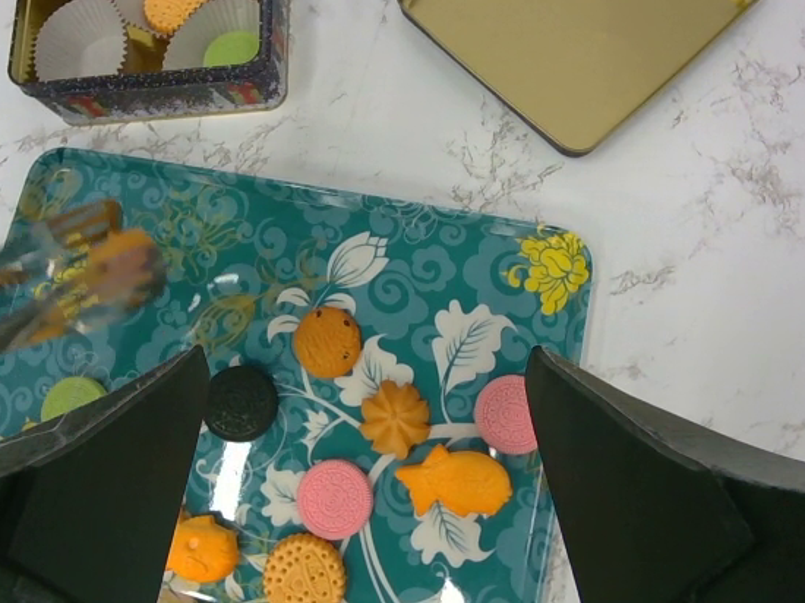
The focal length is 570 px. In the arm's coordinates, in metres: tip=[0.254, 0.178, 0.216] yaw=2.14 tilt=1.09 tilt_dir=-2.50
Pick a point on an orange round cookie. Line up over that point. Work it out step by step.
Orange round cookie: pixel (303, 575)
Spot straight below the gripper: (412, 391)
Offset right in the image ≈ -0.064 m
Offset up in the image ≈ -0.102 m
Image right, in the arm's axes = (cos(yaw), sin(yaw)) = (cos(2.14), sin(2.14)) = (-0.539, 0.842)
Image up, in the arm's axes = (-sin(yaw), cos(yaw)) = (-0.842, -0.539)
Move = offset right × image right + offset up × image up = -0.064 × (-0.539, 0.842) + (-0.102) × (-0.842, -0.539) = (0.120, 0.001) m
Target = tip + move = (0.254, 0.178) + (0.120, 0.001) = (0.374, 0.179) m
Distance to move = √(0.120² + 0.001²) = 0.120 m
Lined up before moving (within 0.02 m)? 0.120 ≥ 0.02, so no
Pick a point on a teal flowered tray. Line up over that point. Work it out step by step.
Teal flowered tray: pixel (452, 291)
Spot straight below the gripper: (412, 391)
Offset right in the image ≈ 0.026 m
Offset up in the image ≈ 0.059 m
Image right, in the arm's axes = (cos(yaw), sin(yaw)) = (cos(2.14), sin(2.14)) = (-0.539, 0.842)
Image up, in the arm's axes = (-sin(yaw), cos(yaw)) = (-0.842, -0.539)
Move = offset right × image right + offset up × image up = 0.026 × (-0.539, 0.842) + 0.059 × (-0.842, -0.539) = (-0.064, -0.010) m
Target = tip + move = (0.254, 0.178) + (-0.064, -0.010) = (0.190, 0.168) m
Distance to move = √((-0.064)² + (-0.010)²) = 0.065 m
Lined up before moving (within 0.02 m)? 0.065 ≥ 0.02, so no
